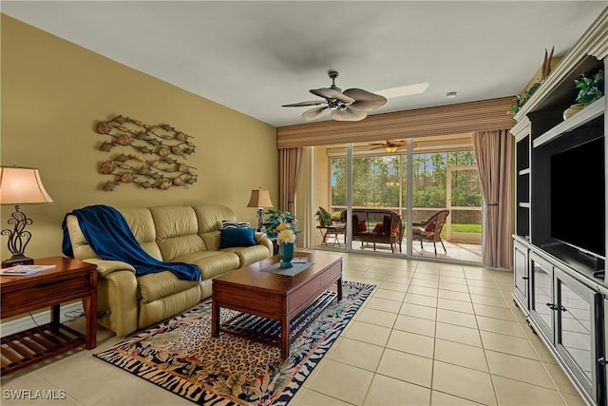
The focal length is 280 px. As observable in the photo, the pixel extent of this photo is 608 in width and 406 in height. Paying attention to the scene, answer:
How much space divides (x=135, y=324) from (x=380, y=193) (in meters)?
4.70

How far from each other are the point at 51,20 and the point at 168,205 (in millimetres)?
2203

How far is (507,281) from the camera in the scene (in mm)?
3967

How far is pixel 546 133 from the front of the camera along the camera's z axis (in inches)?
90.9

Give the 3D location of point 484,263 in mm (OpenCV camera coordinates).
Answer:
(3012, 1012, 4711)

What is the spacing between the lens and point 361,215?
5.89 metres

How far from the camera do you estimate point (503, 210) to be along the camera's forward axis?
4527mm

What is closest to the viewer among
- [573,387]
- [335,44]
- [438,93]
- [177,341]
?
[573,387]

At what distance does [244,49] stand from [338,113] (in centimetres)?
125

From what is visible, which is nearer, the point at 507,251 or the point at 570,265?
the point at 570,265

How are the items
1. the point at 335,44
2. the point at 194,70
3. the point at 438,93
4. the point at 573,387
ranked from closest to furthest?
the point at 573,387, the point at 335,44, the point at 194,70, the point at 438,93

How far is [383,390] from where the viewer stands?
1777 mm

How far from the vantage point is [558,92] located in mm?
2176

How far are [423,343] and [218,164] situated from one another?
3.90m

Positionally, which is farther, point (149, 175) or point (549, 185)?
point (149, 175)

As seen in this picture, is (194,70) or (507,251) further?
(507,251)

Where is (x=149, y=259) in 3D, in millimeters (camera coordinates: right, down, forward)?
(-1567, 569, 2873)

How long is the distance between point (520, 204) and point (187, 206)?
4.10 metres

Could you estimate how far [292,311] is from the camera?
220cm

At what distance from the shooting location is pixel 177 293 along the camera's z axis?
108 inches

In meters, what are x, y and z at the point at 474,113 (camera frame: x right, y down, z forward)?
(2.77, -1.45, 4.60)

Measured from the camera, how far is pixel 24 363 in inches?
76.9

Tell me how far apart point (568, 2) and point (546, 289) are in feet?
7.37
